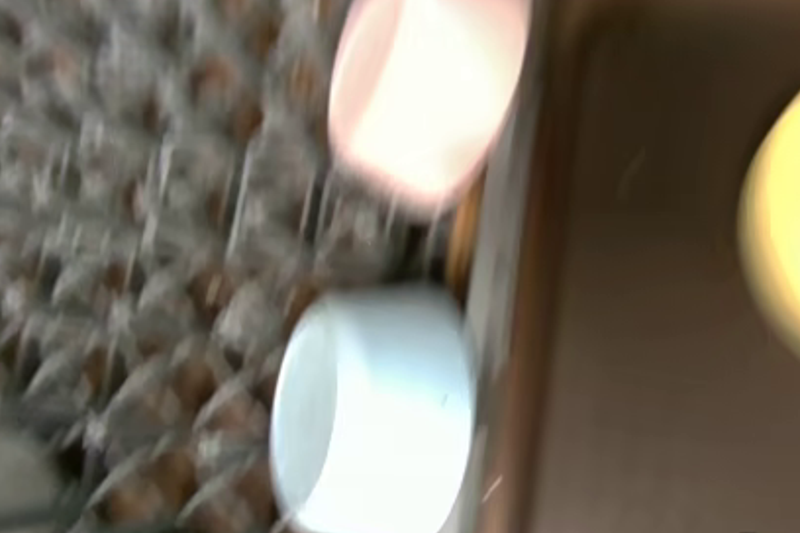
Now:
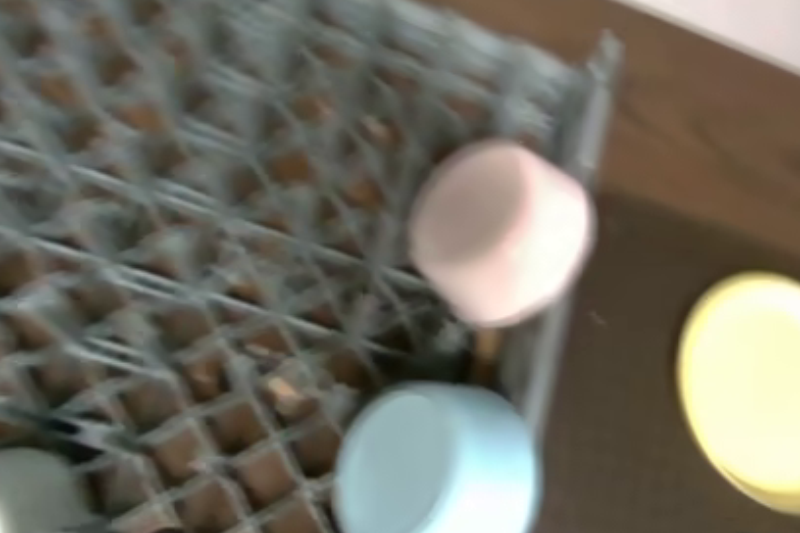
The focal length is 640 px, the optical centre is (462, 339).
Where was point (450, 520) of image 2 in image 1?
[343, 475]
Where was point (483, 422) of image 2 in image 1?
[384, 339]
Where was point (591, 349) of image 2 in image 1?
[623, 208]
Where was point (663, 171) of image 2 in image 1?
out of view
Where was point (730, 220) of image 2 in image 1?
out of view
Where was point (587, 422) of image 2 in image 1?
[626, 307]
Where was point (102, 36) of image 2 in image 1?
out of view
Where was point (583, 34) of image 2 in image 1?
out of view
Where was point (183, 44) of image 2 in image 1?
out of view
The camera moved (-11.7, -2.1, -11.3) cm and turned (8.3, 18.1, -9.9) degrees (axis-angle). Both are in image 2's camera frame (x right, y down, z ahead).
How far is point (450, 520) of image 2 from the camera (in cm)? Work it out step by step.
Same point in image 1: (343, 475)
Lens distortion: small
With the camera's turn undone = (343, 475) rotated by (-8.3, -18.1, 9.9) degrees = (66, 554)
Parallax in x = 66 - 450 = -384 px
Pixels from centre = 66 - 462 = -396 px
Depth = (focal length · move right - pixels from centre · move ahead) / parallax = (640 · (-11.7) - (-396) · (-11.3)) / (-384) = (-7488 - 4474.8) / (-384) = -11962.8 / (-384) = 31.2 cm
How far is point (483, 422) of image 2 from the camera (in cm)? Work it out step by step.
Same point in image 1: (384, 339)
Lens distortion: small
With the camera's turn undone = (384, 339) rotated by (-8.3, -18.1, 9.9) degrees = (155, 403)
Parallax in x = 155 - 483 = -328 px
Pixels from centre = 155 - 462 = -307 px
Depth = (focal length · move right - pixels from centre · move ahead) / parallax = (640 · (-11.7) - (-307) · (-11.3)) / (-328) = (-7488 - 3469.1) / (-328) = -10957.1 / (-328) = 33.4 cm
